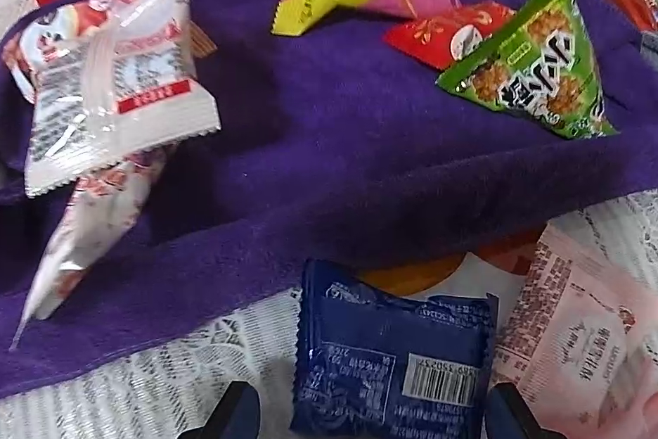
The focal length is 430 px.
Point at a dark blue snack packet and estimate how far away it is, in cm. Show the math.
Pixel: (385, 366)
Endpoints: (376, 436), (404, 299)
Size in the image = sqrt((404 - 376)^2 + (436 - 299)^2) = 140 px
Real size: about 4.1 cm
Distance from the camera = focal length * real size / size in the image = 430 * 4.1 / 140 = 12.6 cm
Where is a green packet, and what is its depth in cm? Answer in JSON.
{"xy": [538, 67], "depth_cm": 15.9}
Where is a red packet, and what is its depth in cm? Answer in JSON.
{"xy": [440, 39], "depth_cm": 17.8}
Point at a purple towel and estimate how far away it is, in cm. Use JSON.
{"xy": [342, 157], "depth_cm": 16.4}
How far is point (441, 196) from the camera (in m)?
0.127
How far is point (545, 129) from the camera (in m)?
0.182
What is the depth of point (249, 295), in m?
0.128
